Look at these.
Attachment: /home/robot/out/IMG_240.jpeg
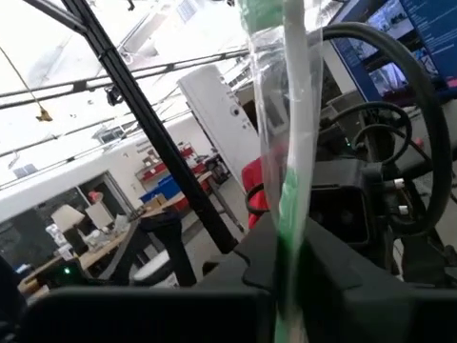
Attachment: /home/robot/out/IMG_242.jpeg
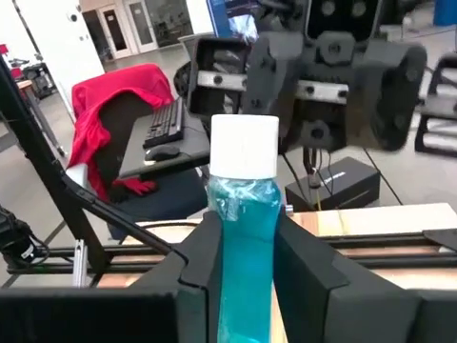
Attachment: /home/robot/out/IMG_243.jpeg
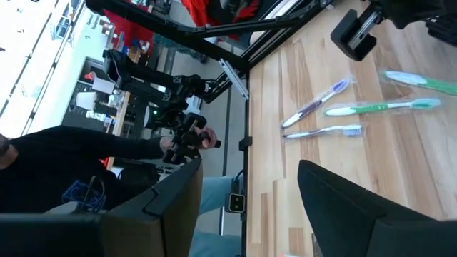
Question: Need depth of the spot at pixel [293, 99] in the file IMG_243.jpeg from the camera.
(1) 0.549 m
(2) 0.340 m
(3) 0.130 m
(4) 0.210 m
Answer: (1) 0.549 m

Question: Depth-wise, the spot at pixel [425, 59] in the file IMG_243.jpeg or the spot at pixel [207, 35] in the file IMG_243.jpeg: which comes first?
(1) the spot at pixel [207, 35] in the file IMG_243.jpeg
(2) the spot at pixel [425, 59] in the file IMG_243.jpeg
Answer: (2) the spot at pixel [425, 59] in the file IMG_243.jpeg

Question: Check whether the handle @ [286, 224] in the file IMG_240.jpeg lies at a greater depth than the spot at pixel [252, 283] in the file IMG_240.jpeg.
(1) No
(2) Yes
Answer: (2) Yes

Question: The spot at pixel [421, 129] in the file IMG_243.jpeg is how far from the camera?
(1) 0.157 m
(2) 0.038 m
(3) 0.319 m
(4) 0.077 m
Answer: (3) 0.319 m

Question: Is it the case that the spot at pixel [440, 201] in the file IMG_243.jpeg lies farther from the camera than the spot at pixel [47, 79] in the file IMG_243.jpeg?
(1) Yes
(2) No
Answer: (2) No

